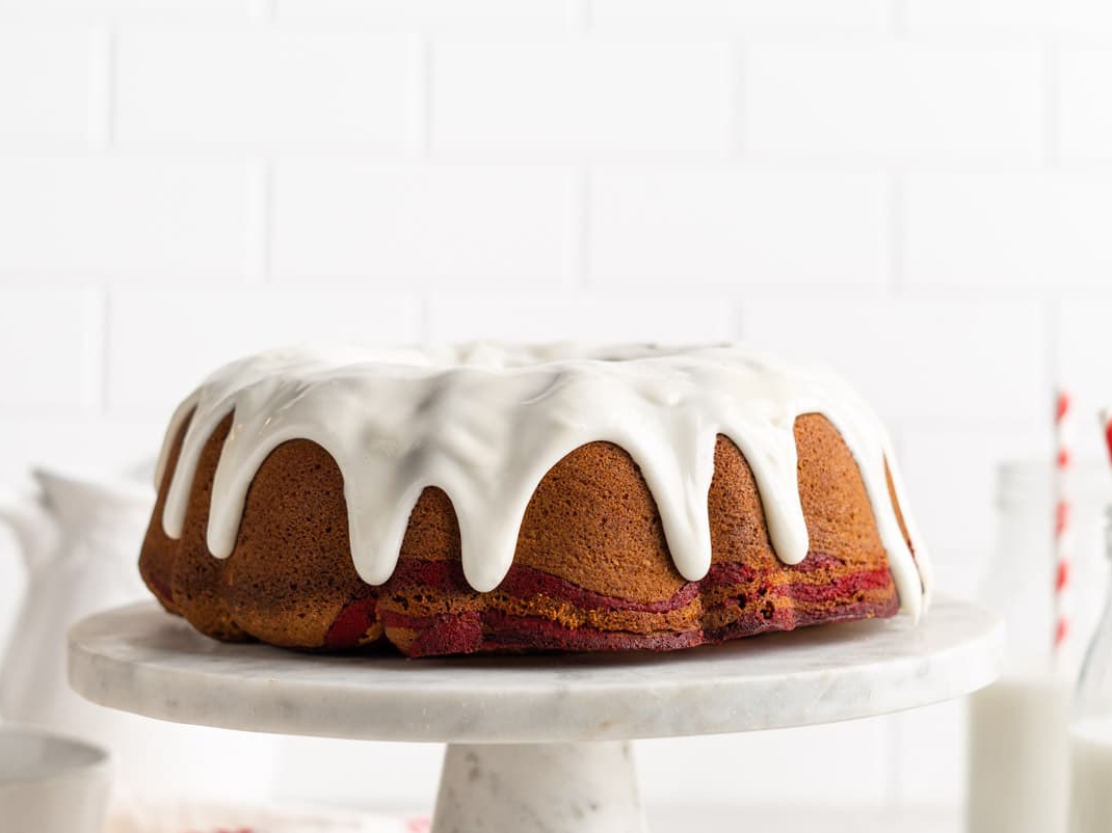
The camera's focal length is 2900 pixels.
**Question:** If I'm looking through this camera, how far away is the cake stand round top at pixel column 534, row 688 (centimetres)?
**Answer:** 83.6 centimetres.

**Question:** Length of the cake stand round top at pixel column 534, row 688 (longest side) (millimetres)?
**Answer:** 275 millimetres.

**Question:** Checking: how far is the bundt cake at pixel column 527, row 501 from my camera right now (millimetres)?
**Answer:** 876 millimetres.

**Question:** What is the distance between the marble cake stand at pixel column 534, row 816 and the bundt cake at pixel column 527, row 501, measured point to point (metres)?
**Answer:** 0.129 metres.

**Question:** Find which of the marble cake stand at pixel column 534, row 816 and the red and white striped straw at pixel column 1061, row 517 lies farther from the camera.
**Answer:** The red and white striped straw.

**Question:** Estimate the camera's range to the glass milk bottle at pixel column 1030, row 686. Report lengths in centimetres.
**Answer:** 120.0 centimetres.

